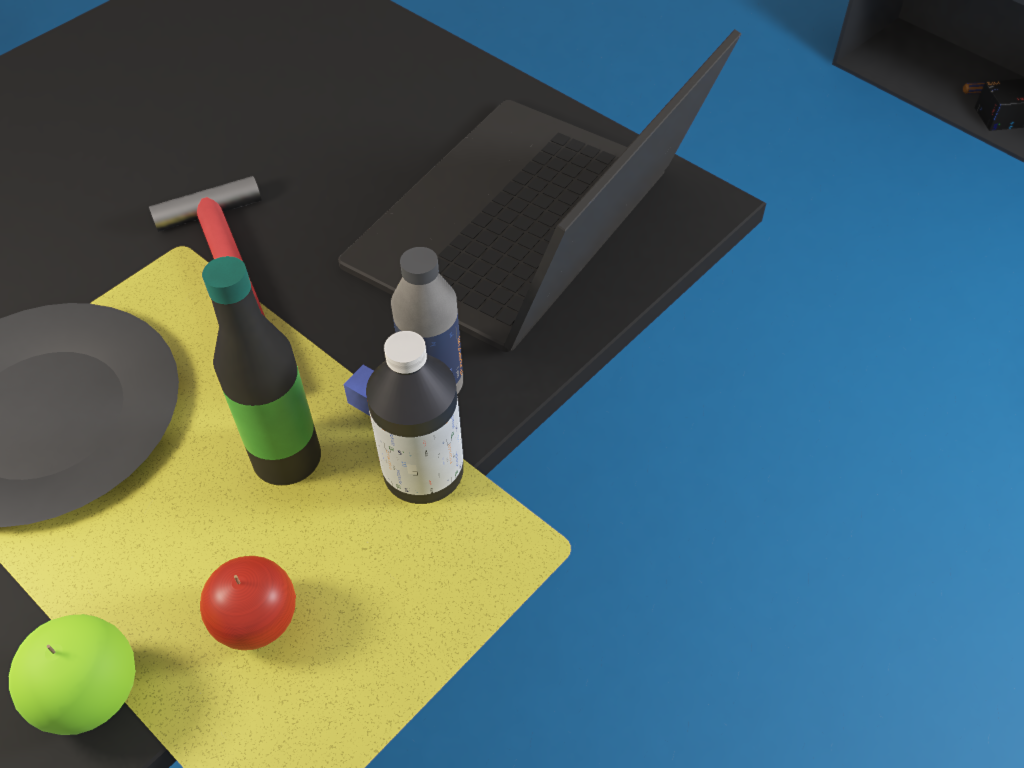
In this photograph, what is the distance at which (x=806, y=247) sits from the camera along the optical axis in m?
2.01

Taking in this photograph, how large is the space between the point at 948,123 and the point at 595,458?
1.18 m

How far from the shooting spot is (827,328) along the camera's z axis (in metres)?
1.88

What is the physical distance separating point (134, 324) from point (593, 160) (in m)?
0.50

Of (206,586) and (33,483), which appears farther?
(33,483)

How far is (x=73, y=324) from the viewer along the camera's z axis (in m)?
0.97

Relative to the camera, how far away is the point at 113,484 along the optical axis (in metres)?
0.86

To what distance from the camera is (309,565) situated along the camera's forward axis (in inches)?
32.65

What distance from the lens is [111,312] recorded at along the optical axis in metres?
0.98

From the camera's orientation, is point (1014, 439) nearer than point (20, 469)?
No

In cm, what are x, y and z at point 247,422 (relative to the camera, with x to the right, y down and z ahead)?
(-20.7, 3.0, 80.5)

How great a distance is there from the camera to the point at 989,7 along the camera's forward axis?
7.480ft

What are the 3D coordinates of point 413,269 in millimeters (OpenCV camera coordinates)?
(-78, -91, 812)

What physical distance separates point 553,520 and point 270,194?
0.76 meters

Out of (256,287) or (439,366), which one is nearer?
(439,366)

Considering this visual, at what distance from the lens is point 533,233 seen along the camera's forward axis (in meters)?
1.04

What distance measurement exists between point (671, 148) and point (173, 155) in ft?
1.79
